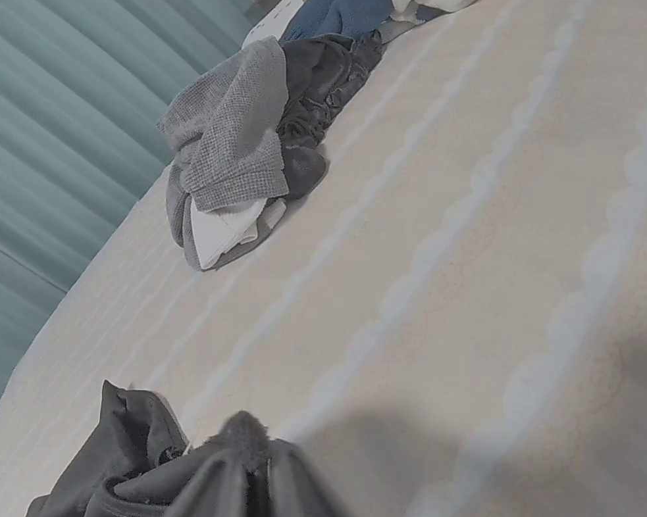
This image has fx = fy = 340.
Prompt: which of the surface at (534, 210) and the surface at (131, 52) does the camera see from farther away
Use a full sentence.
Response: Looking at the surface at (534, 210) and the surface at (131, 52), the one further back is the surface at (131, 52).

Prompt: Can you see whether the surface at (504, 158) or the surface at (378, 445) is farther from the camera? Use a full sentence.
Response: Between the surface at (504, 158) and the surface at (378, 445), the more distant from the lens is the surface at (504, 158).

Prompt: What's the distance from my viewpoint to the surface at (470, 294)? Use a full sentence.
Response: Seen from the camera, the surface at (470, 294) lies at a depth of 5.9in.

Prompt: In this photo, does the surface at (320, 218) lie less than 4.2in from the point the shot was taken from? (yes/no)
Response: no

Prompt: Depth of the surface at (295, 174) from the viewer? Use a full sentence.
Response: The distance from the camera to the surface at (295, 174) is 11.3in.

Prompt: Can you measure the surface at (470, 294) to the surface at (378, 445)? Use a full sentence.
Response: The direct distance between the surface at (470, 294) and the surface at (378, 445) works out to 3.0in.

